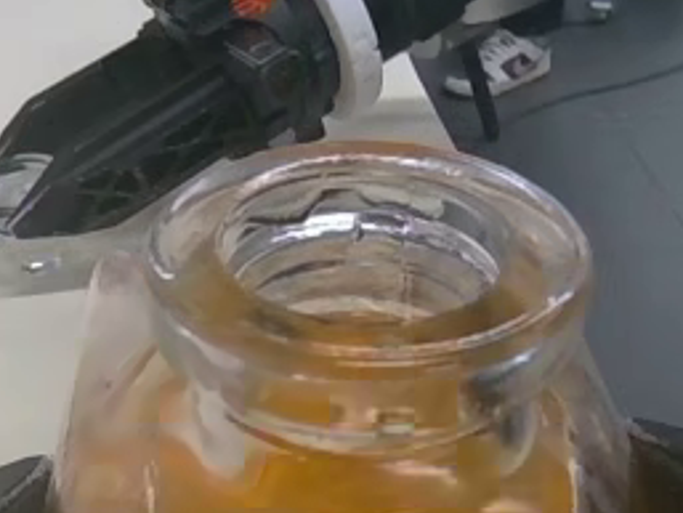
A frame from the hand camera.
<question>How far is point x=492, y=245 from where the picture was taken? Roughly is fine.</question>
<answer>About 10cm.</answer>
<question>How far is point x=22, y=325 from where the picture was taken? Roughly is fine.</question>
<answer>About 29cm.</answer>
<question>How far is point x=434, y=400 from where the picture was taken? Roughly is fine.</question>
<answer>About 8cm.</answer>
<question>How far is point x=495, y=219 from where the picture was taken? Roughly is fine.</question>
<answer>About 10cm.</answer>
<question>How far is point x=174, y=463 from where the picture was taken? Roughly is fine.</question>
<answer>About 9cm.</answer>
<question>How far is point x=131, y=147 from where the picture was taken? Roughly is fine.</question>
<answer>About 29cm.</answer>
